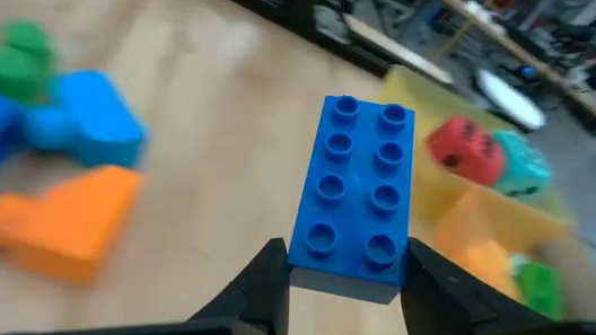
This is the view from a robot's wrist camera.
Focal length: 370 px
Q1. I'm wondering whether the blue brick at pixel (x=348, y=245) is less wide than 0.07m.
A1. Yep

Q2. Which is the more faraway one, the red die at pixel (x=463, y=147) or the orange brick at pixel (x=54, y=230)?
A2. The red die

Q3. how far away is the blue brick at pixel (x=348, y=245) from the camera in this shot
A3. 0.100m

